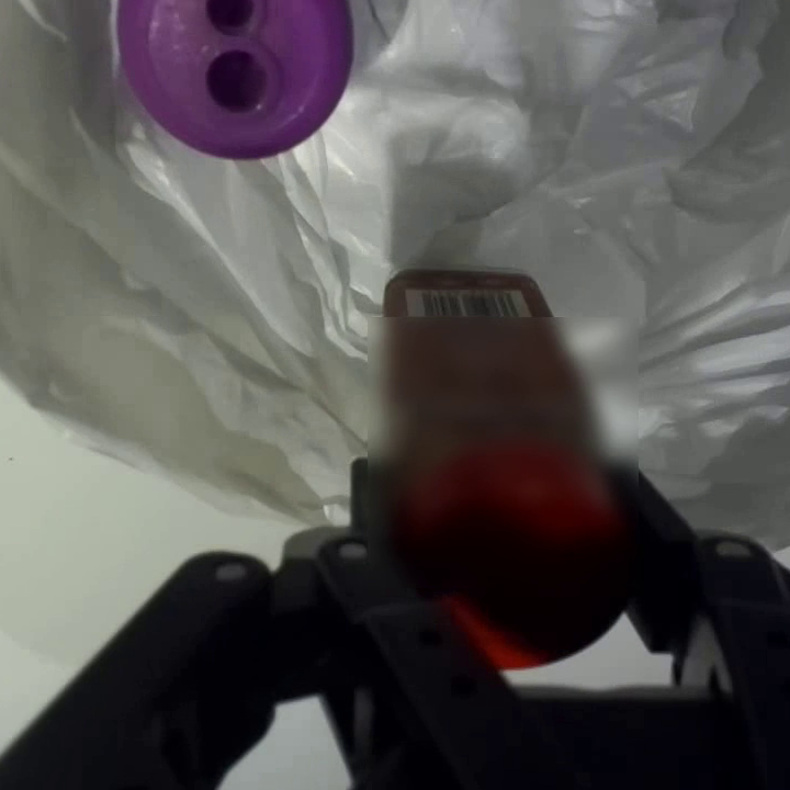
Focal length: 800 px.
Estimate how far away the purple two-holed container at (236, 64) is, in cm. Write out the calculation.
Physical size ≈ 4.2 cm
Opposite edges: (127, 79), (348, 79)
Size in pixels = 348 - 127 = 221 px
Distance = focal length · physical size / size in pixels = 800 · 4.2 / 221 = 15.2 cm
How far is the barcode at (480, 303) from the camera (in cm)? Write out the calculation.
Physical size ≈ 2.9 cm
Opposite edges: (407, 303), (526, 303)
Size in pixels = 526 - 407 = 119 px
Distance = focal length · physical size / size in pixels = 800 · 2.9 / 119 = 19.5 cm
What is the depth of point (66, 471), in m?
0.30
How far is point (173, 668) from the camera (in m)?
0.10
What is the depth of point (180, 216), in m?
0.21
